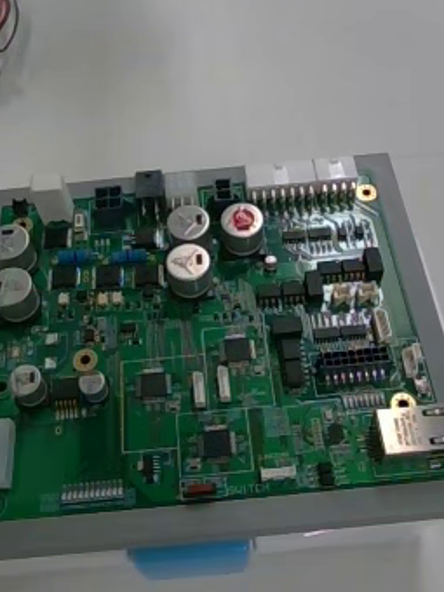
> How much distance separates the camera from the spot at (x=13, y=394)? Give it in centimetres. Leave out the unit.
25.9
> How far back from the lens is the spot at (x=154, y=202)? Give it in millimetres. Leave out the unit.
303
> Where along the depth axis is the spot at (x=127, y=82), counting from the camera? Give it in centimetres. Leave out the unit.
56.3
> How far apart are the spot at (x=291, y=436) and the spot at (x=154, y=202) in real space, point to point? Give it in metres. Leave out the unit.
0.118
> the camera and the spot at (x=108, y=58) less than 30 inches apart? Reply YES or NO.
YES
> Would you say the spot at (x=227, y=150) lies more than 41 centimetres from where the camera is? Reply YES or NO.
YES
